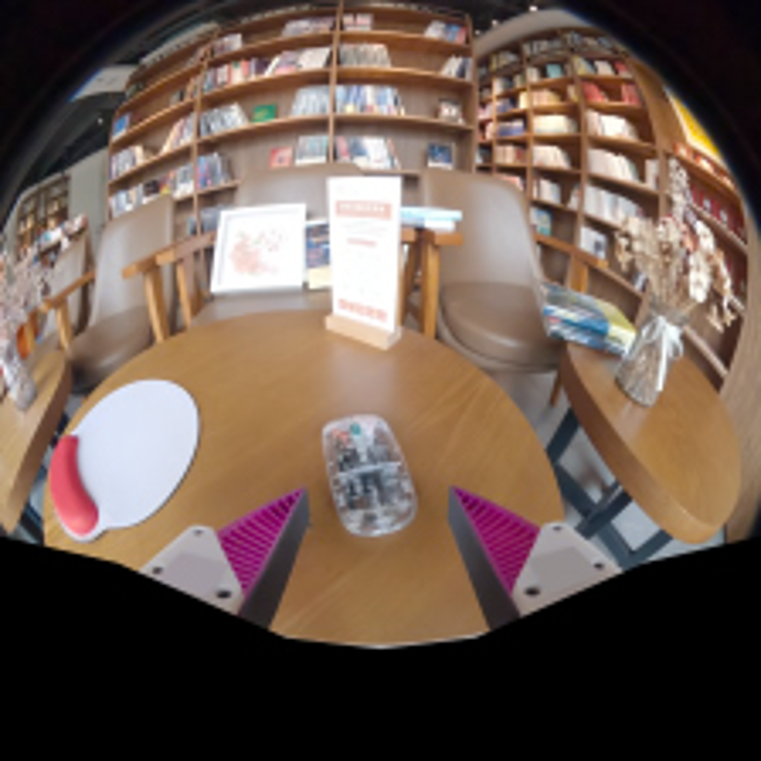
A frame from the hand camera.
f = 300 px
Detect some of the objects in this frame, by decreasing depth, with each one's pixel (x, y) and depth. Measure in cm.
- book: [439, 154], 149.4 cm
- book: [280, 157], 146.9 cm
- book: [310, 151], 132.7 cm
- brown leather chair: [490, 293], 87.5 cm
- book: [317, 232], 83.5 cm
- brown leather chair: [290, 185], 81.4 cm
- white framed picture: [256, 249], 80.8 cm
- book: [579, 310], 45.0 cm
- menu sign stand: [365, 212], 31.6 cm
- transparent computer mouse: [372, 490], 20.9 cm

